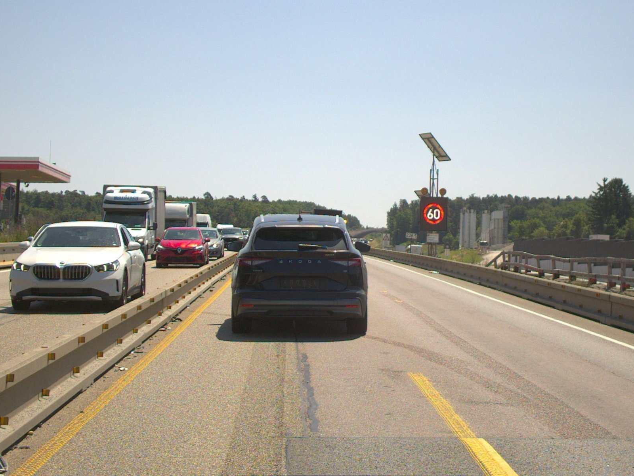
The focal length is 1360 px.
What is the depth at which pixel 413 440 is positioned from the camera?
31.6 feet

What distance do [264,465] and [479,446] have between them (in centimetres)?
164

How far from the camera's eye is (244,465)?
8.50 m

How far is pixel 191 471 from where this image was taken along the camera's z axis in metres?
8.29

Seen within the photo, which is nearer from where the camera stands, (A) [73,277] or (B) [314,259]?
(B) [314,259]

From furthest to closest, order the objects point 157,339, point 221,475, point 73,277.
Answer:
point 73,277 > point 157,339 > point 221,475

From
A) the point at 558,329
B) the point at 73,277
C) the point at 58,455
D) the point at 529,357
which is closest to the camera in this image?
the point at 58,455

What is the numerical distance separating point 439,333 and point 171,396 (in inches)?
308

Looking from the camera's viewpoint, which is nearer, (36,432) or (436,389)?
(36,432)

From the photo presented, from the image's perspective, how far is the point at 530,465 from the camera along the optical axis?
8707mm

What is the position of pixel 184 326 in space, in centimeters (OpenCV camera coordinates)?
(-193, 128, 1975)

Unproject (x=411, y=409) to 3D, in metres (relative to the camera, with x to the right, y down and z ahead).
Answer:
(0.77, 1.39, 11.03)

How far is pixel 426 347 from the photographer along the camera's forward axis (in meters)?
16.7

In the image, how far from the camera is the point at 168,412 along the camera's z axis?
10831 mm

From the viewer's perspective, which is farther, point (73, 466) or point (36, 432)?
point (36, 432)

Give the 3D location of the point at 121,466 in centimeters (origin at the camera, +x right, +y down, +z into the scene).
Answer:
(-121, 140, 838)

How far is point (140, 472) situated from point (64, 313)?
14.2m

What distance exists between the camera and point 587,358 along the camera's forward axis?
15.7m

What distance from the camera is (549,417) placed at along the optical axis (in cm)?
1086

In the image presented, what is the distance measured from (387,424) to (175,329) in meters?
8.74

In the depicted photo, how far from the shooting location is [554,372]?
14029 millimetres

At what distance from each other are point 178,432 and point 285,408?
1.48m

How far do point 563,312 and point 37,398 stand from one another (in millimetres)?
16631
